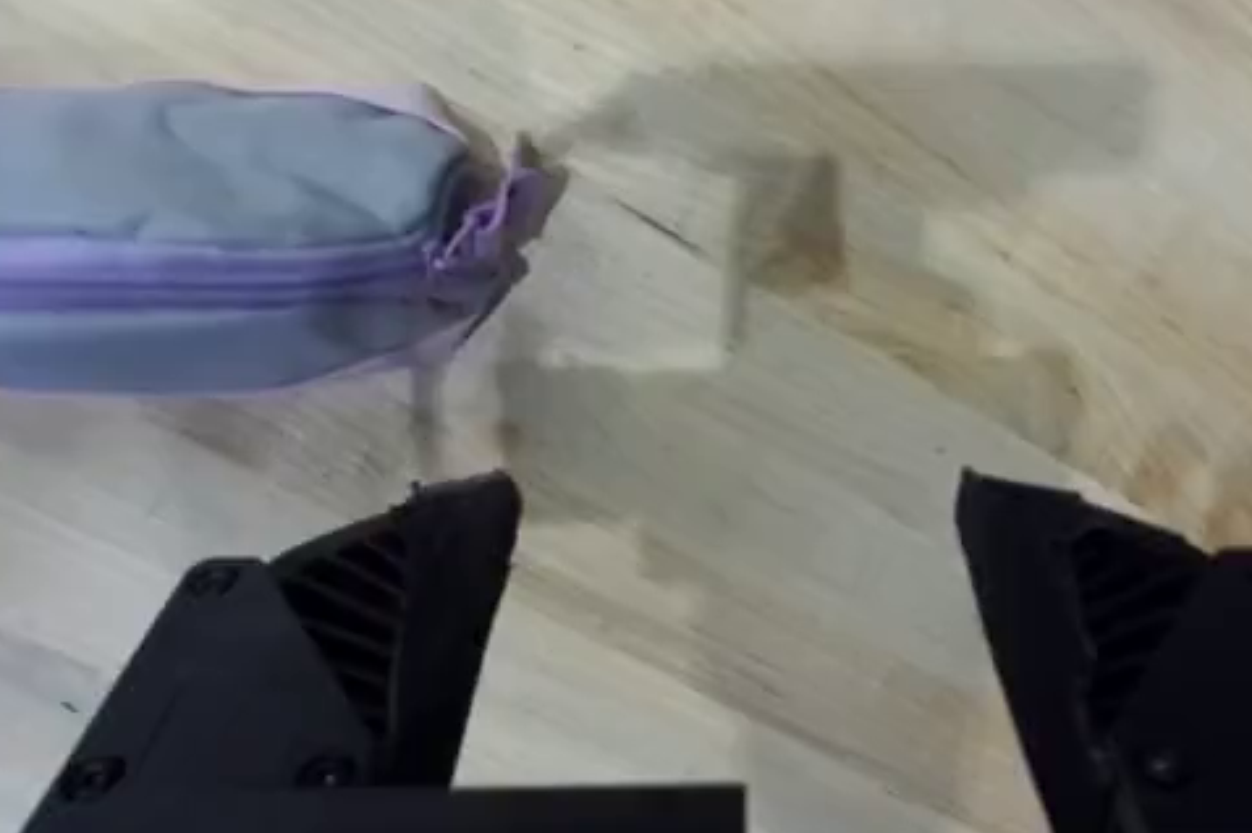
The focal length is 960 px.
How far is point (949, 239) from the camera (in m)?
0.307
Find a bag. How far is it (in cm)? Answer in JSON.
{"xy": [163, 239], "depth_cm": 21.5}
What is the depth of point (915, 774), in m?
0.357
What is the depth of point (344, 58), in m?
0.284
